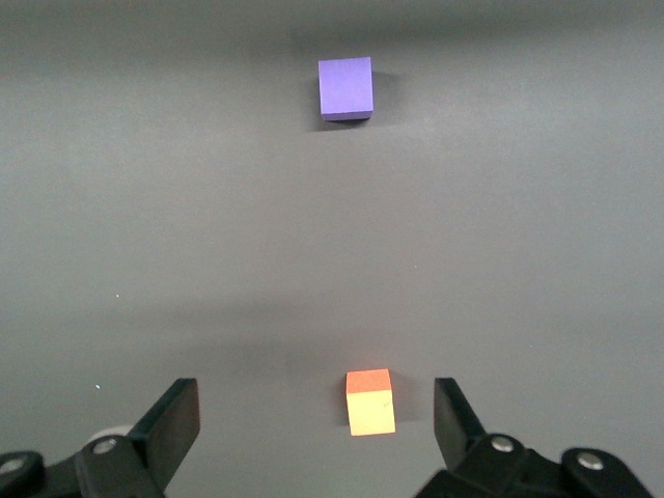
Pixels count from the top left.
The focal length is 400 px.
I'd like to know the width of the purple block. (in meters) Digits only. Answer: 0.061
